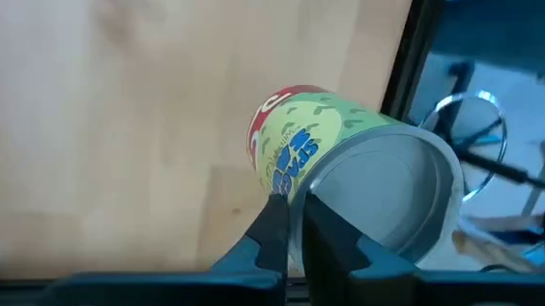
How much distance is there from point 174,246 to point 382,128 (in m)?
0.222

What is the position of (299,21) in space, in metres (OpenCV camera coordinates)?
(0.020, -0.100, 0.239)

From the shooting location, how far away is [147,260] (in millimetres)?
263

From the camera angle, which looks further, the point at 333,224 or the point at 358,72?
the point at 358,72

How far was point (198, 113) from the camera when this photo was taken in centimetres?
23.7

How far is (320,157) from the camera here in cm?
10.0

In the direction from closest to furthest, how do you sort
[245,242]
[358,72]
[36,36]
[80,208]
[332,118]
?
[245,242]
[332,118]
[36,36]
[80,208]
[358,72]

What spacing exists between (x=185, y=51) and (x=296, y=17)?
8.7 cm

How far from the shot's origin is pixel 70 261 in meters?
0.242

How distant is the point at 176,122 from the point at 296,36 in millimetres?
113

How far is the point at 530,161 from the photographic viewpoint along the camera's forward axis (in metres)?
1.336

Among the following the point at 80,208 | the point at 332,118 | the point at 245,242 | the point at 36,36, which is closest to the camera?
the point at 245,242

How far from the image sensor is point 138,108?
22.3 cm

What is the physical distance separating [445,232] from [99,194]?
229 mm

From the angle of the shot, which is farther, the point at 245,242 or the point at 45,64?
the point at 45,64

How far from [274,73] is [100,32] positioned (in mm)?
125

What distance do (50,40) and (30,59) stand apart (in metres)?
0.018

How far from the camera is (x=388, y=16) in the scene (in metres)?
0.261

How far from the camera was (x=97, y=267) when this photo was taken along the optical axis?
25.1 cm

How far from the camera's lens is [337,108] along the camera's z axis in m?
0.120

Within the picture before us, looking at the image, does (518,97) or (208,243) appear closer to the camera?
(208,243)

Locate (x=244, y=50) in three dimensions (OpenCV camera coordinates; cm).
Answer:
(-2.1, -7.7, 23.3)

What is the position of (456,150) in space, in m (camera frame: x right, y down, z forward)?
(0.656, -0.010, 1.134)
